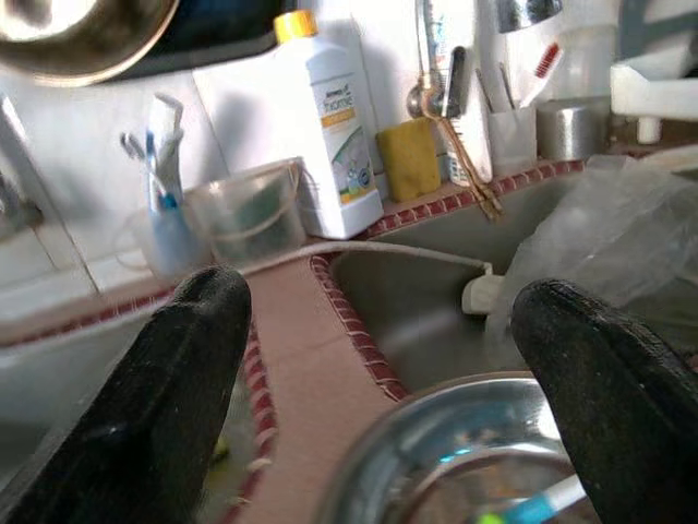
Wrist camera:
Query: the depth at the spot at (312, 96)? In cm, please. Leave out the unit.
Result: 42.5
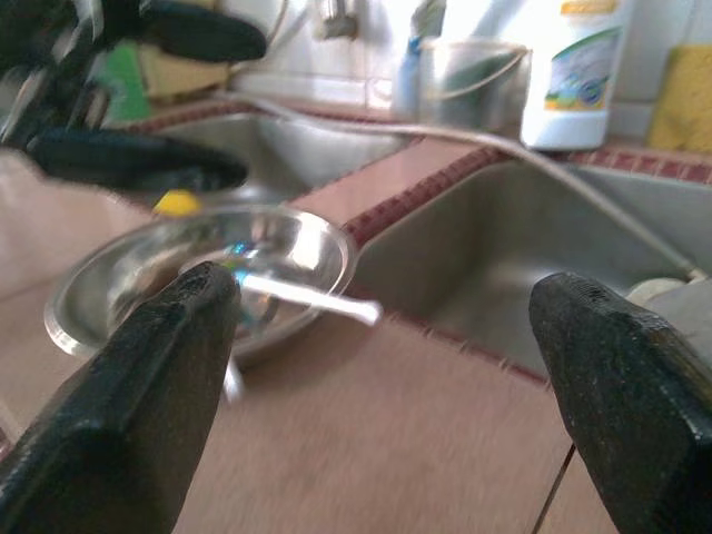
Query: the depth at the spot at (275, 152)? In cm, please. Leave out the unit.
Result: 72.9
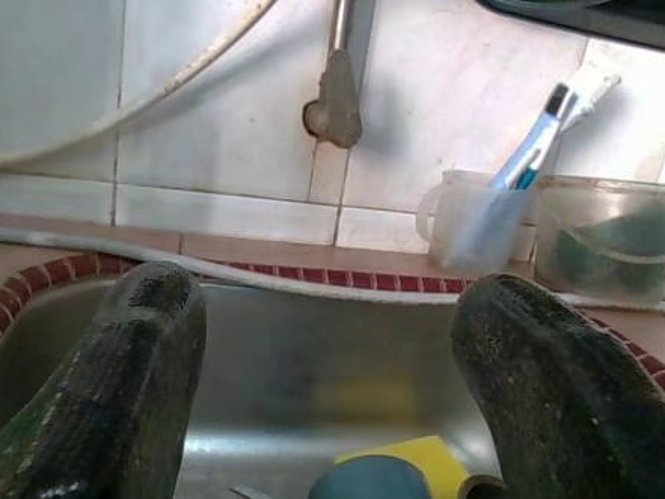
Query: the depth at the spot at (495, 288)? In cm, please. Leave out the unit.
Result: 10.0
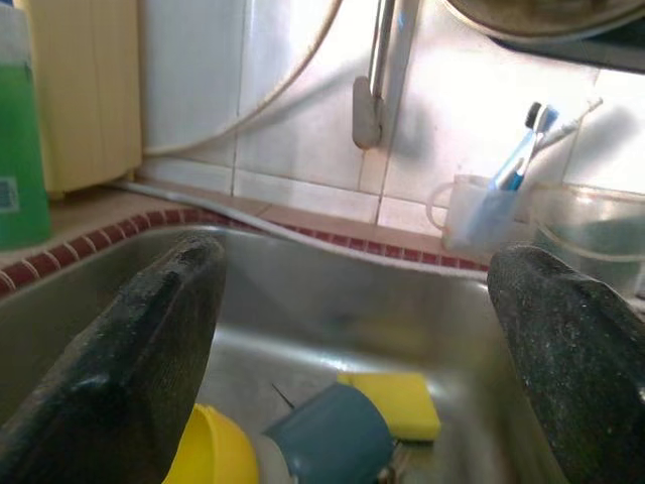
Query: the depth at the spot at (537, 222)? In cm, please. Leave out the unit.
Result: 37.8
